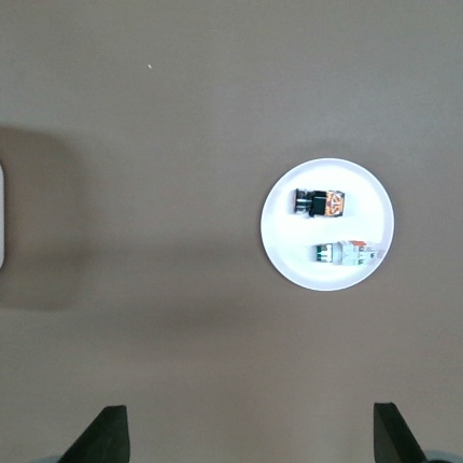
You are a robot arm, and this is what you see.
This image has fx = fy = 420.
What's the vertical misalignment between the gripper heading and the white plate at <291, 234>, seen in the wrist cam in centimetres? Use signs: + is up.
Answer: 4.6
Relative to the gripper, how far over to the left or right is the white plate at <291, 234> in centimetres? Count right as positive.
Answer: 3.4
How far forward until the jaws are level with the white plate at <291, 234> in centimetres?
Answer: 43.8
